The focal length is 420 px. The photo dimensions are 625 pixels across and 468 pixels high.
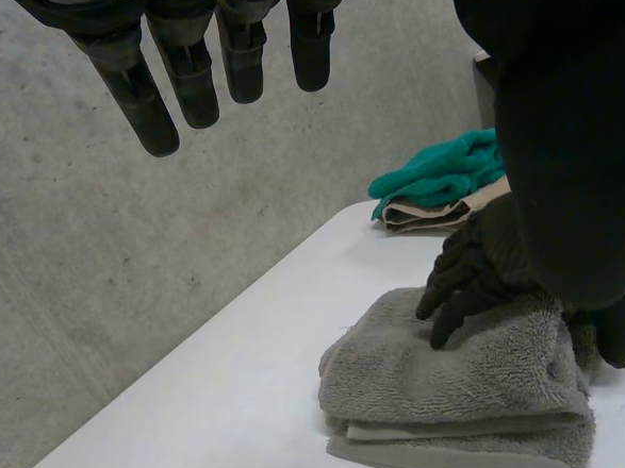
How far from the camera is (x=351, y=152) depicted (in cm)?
106.8

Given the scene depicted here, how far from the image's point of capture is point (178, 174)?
29.01 inches

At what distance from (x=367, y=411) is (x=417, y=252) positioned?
0.334m

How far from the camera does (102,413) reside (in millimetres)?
606

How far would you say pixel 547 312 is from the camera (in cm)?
26.9

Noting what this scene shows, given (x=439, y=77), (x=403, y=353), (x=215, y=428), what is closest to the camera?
(x=403, y=353)

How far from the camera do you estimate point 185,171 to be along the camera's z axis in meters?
0.747

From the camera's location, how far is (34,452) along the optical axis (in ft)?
1.840

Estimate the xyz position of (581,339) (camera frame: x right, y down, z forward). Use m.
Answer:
(0.202, 0.079, 0.303)

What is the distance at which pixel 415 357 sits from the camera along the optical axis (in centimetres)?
32.7

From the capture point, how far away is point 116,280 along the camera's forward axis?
652 mm

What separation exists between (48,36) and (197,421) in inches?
22.71

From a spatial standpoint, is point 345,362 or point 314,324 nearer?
point 345,362

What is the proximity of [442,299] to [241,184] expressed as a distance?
0.568 m

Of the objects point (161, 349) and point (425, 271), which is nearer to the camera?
point (425, 271)

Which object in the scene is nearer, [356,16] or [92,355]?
[92,355]

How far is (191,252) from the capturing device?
0.742 meters

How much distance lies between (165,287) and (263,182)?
11.51 inches

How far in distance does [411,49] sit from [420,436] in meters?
1.255

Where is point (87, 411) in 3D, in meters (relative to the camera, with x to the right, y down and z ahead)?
(-0.328, 0.259, 0.608)

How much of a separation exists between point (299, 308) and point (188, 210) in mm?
279

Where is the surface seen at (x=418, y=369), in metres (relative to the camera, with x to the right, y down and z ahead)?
(0.082, 0.104, 0.315)

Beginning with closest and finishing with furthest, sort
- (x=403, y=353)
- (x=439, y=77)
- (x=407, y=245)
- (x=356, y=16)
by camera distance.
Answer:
(x=403, y=353), (x=407, y=245), (x=356, y=16), (x=439, y=77)
